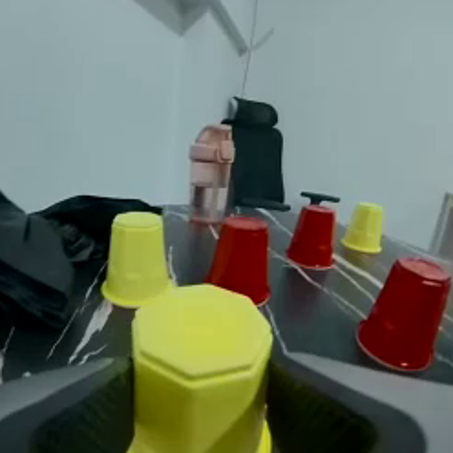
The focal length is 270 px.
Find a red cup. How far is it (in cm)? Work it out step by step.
Location: (240, 267)
Opposite edges: (216, 250), (267, 264)
Apparent span = √((267 - 216)² + (264 - 250)²) = 53 px
True span ≈ 5.4 cm
Depth = focal length · true span / apparent span = 270 · 5.4 / 53 = 27.5 cm
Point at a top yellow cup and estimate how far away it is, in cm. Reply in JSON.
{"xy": [364, 234], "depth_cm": 42.7}
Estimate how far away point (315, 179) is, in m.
1.68
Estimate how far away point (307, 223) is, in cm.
35.9
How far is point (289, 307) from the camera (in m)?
0.27
